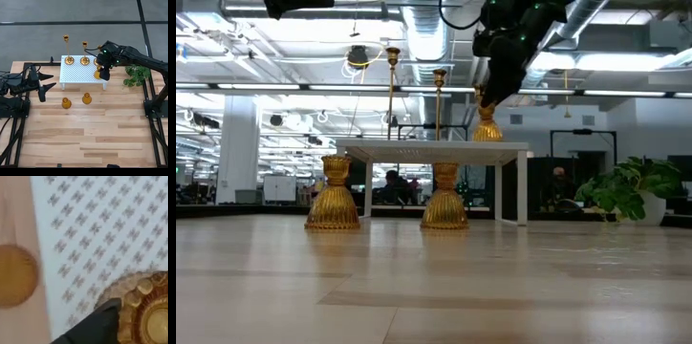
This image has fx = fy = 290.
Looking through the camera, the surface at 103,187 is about 19.8 cm away.
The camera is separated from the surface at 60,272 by 18.8 cm.
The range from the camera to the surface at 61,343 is 7.3 cm.
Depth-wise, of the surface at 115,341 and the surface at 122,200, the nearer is the surface at 115,341.
